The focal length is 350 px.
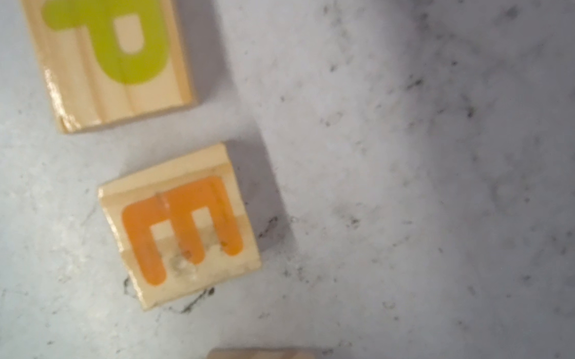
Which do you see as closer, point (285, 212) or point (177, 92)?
point (177, 92)

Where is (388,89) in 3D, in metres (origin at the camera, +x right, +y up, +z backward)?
(0.025, 0.021, -0.093)

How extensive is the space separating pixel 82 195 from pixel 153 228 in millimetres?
26

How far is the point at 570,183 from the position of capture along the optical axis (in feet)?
0.34

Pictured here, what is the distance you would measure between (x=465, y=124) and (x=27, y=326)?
128mm

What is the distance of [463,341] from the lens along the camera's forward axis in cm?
10.5

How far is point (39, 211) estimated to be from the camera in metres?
0.08

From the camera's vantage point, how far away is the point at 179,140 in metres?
0.09

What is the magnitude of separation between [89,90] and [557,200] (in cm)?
12.3

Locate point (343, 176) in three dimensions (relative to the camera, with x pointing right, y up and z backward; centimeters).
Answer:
(1.4, 0.0, -9.4)

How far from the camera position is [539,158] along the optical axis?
0.333 feet

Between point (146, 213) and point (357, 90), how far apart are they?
59mm

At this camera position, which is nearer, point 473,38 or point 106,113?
point 106,113

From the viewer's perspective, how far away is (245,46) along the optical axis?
87 mm

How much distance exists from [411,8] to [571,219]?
2.81 inches

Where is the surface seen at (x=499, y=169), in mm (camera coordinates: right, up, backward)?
(57, 2, -100)

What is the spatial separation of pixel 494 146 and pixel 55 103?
10.8 cm

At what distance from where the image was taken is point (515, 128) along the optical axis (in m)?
0.10

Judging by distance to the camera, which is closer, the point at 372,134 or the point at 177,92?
the point at 177,92

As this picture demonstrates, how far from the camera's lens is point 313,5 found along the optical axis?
0.09 m

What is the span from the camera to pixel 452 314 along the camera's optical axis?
4.07 inches
